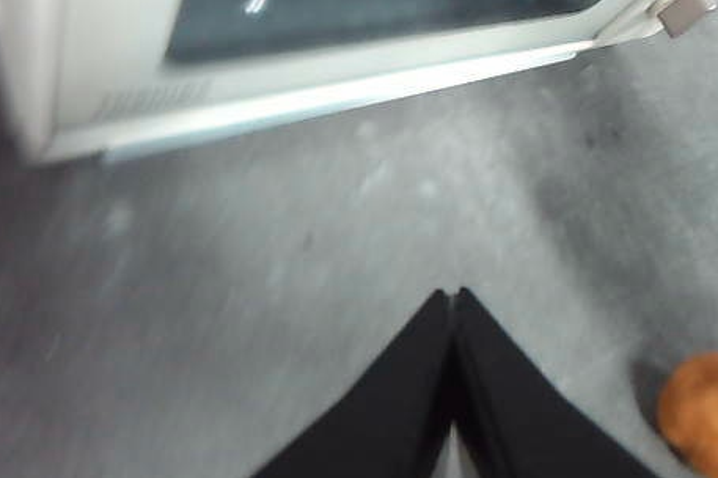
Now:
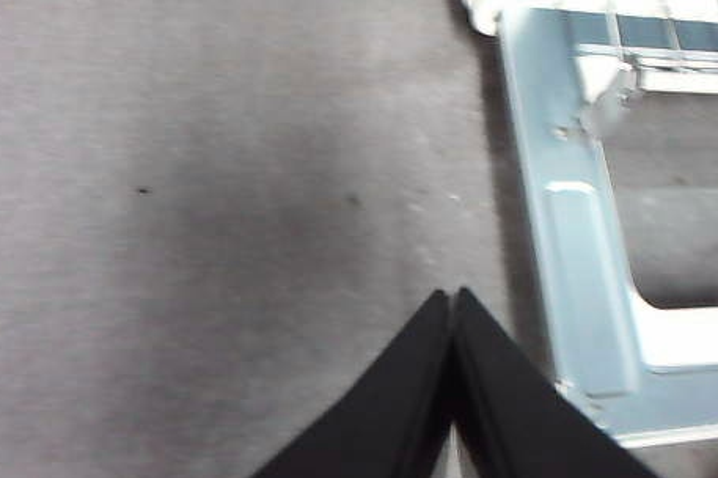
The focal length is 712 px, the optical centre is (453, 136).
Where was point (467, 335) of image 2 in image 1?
on the gripper
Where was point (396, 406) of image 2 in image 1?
on the gripper
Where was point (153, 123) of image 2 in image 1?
out of view
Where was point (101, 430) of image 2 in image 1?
out of view
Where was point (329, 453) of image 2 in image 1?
on the gripper
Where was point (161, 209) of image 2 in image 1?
out of view
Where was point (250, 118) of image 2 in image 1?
out of view
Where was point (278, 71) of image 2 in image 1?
out of view
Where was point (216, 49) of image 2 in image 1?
out of view
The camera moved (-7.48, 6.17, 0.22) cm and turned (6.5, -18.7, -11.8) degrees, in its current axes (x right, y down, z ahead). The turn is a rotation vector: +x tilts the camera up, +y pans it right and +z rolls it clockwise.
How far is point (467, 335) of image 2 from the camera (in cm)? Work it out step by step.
Same point in image 1: it moves with the camera, so can't triangulate
Estimated depth ≈ 10.1 cm
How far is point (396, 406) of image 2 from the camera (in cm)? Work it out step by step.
Same point in image 1: it moves with the camera, so can't triangulate
Estimated depth ≈ 8.4 cm
